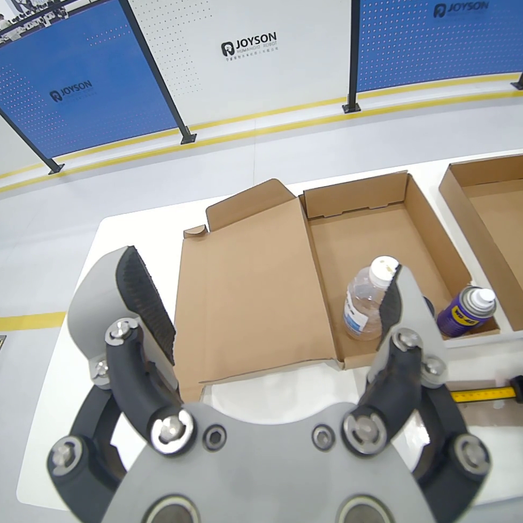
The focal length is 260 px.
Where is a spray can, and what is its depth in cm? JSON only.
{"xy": [467, 309], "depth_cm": 31.2}
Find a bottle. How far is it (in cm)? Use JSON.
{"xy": [362, 304], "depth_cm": 30.9}
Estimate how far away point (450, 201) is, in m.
0.494
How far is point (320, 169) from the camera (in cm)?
184.7
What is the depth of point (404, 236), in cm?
48.5
